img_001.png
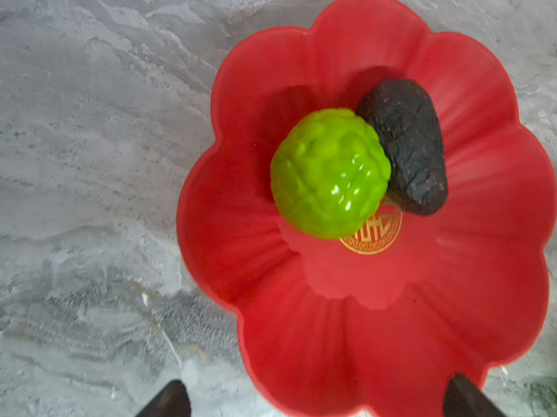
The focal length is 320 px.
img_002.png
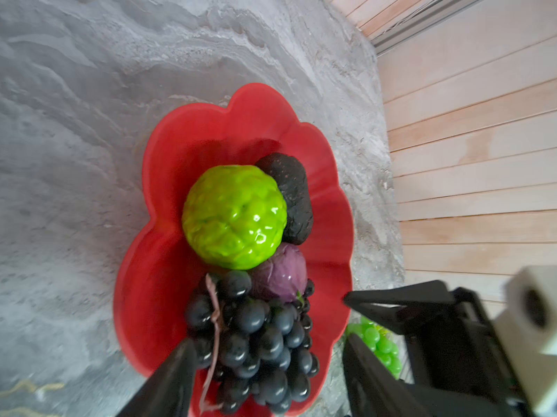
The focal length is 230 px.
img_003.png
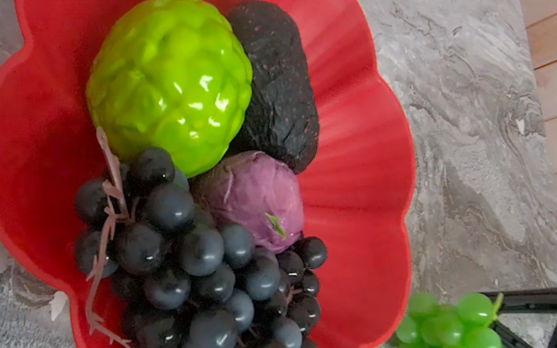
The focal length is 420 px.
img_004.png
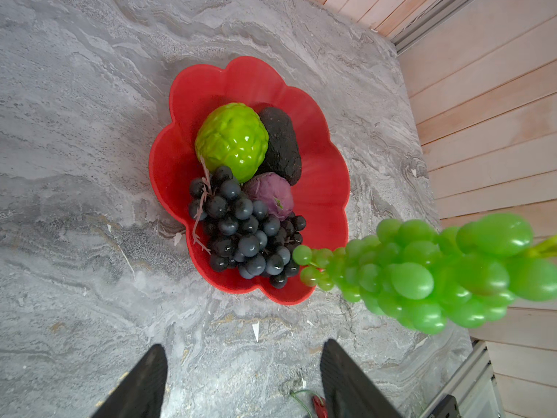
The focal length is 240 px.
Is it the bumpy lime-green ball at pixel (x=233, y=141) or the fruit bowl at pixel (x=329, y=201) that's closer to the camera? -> bumpy lime-green ball
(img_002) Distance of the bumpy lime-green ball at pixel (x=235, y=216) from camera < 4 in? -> No.
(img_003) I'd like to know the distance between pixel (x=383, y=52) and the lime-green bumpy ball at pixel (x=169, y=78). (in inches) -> 10.9
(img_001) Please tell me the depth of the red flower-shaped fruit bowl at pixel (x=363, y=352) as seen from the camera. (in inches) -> 8.1
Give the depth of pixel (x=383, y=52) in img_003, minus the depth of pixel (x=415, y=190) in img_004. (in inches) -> -7.2
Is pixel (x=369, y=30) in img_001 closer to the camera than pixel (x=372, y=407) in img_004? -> No.
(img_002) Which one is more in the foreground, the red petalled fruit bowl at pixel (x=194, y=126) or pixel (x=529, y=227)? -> red petalled fruit bowl at pixel (x=194, y=126)
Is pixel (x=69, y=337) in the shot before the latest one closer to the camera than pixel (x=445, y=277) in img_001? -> Yes.
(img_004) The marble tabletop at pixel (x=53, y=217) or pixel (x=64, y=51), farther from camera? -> pixel (x=64, y=51)
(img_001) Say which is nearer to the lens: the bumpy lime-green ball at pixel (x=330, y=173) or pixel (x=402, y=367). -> bumpy lime-green ball at pixel (x=330, y=173)
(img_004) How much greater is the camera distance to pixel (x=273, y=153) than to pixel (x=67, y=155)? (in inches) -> 3.5
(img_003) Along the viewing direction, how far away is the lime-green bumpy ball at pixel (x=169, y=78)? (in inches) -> 6.4
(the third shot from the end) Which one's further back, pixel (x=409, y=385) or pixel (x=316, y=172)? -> pixel (x=316, y=172)
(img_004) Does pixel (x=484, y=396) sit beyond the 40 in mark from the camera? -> No.
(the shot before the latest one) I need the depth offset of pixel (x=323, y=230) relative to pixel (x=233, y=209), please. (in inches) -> 3.5
